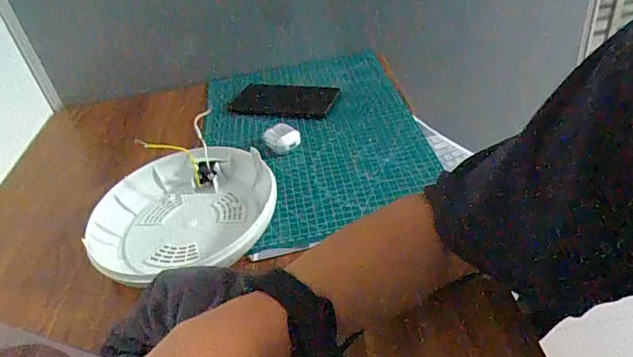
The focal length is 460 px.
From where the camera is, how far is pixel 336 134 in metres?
0.617

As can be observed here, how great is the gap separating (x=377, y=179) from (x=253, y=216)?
0.488ft

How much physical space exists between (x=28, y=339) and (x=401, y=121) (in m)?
0.467

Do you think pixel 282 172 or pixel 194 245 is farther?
pixel 282 172

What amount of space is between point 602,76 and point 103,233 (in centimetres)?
48.1

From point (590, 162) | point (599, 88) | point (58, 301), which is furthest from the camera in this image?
point (58, 301)

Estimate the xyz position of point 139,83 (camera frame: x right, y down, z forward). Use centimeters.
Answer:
(-28.5, -15.2, 74.1)

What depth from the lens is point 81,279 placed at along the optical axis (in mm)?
472

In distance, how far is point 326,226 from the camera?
49.6 centimetres

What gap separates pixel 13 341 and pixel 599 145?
17.76 inches

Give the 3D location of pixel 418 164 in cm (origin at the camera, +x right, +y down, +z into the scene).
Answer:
(12.2, -1.6, 54.7)

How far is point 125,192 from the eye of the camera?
21.89 inches

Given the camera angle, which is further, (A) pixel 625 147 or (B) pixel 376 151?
(B) pixel 376 151

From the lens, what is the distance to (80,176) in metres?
0.625

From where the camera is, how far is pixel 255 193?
535 mm

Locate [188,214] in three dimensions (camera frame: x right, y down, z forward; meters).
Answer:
(-0.147, 0.041, 0.531)

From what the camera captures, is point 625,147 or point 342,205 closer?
point 625,147

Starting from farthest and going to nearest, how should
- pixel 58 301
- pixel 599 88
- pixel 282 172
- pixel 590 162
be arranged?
pixel 282 172
pixel 58 301
pixel 590 162
pixel 599 88

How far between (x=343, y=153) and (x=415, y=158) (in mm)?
91

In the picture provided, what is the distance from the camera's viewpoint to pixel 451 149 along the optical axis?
56.4 centimetres

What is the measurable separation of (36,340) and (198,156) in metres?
0.273

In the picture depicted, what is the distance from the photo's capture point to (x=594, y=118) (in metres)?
0.267

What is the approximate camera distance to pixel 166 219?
532 millimetres
